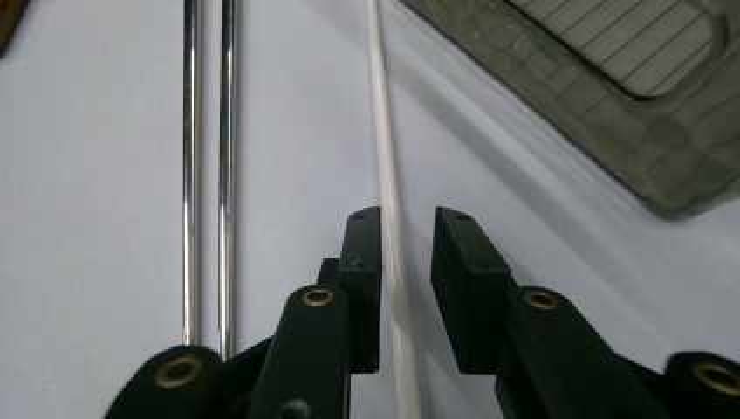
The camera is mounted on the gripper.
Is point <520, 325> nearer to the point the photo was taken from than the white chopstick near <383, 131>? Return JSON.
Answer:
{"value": true}
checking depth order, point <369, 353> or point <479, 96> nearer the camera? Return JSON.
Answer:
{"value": "point <369, 353>"}
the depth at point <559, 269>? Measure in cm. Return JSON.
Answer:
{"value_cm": 12.4}
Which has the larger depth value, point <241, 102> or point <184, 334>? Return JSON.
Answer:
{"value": "point <241, 102>"}
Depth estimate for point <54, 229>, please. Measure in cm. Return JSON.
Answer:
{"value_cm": 13.8}
